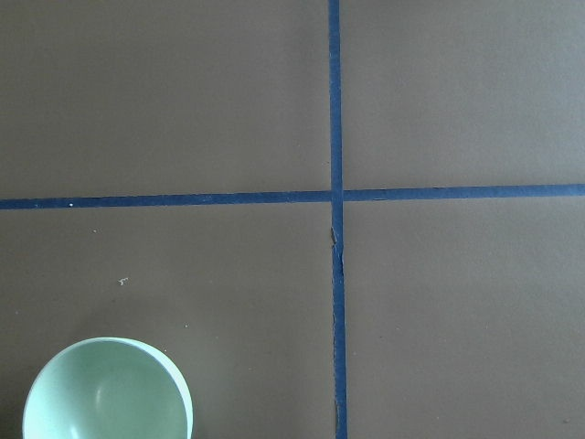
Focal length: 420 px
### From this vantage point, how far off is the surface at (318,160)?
38.7cm

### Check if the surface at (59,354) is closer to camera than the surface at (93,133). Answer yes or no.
yes

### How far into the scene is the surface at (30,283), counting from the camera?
40.1cm

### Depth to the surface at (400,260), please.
37.3cm

